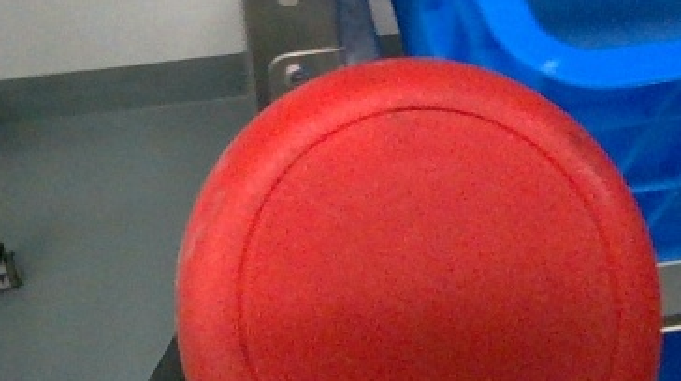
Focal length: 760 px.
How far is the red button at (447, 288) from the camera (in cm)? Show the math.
True size: about 4.1 cm
Endpoints: (176, 288), (659, 288)
Size in pixels = 659 - 176 = 483 px
Depth = focal length * true size / size in pixels = 760 * 4.1 / 483 = 6.5 cm
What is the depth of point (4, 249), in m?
1.187
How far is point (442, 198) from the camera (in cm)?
6.2
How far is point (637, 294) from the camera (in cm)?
6.3
